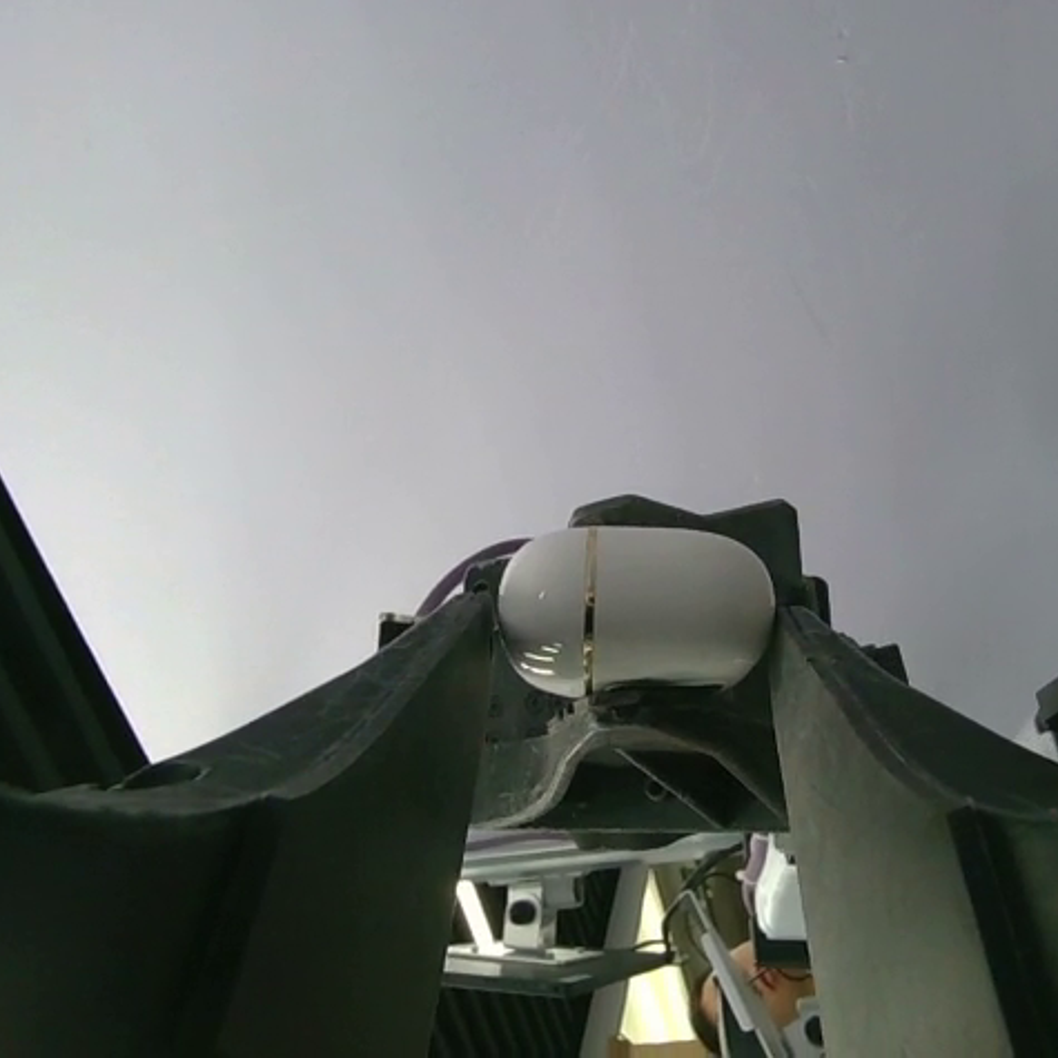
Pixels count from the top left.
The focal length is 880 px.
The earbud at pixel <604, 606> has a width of 1.0 inches.
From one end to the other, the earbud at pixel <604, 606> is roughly 1.8 inches.
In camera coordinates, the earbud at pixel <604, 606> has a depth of 5.5 inches.
